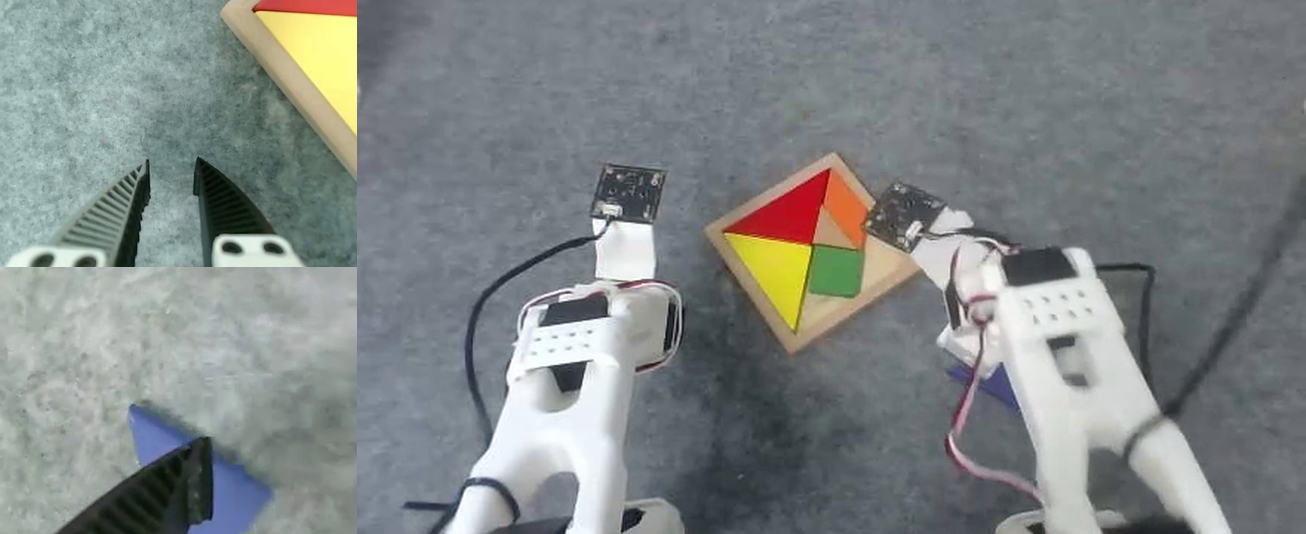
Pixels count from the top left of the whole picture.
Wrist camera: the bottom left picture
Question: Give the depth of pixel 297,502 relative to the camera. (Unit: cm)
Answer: 16.3cm

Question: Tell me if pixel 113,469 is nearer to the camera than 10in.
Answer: Yes

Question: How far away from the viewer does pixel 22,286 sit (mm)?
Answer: 139mm

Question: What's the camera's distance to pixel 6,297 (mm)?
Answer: 140mm

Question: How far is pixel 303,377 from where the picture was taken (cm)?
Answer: 14.6cm

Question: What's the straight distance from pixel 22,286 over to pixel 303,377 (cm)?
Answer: 7.7cm

